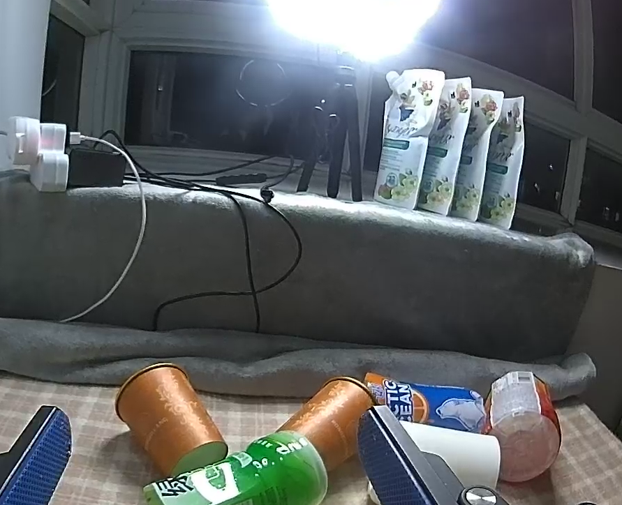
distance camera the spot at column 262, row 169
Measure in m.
The depth is 1.191 meters.
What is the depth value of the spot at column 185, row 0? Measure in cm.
Approximately 100.0 centimeters.
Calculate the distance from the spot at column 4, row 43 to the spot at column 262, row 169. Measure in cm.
~79.7 centimeters
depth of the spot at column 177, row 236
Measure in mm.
It's 424 millimeters away.
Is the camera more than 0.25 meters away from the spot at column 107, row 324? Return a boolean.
True
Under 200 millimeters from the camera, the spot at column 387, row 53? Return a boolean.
False
